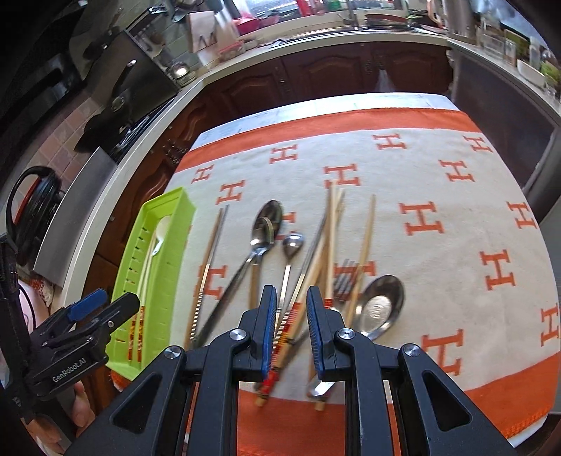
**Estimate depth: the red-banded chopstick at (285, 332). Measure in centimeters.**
19.3 centimeters

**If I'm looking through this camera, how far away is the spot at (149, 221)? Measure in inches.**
13.7 inches

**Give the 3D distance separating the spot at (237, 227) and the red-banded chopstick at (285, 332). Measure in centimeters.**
15.8 centimeters

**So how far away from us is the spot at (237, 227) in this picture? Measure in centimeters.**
29.0 centimeters

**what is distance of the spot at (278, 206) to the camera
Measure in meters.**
0.252 meters

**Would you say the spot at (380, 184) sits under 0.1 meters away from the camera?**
no

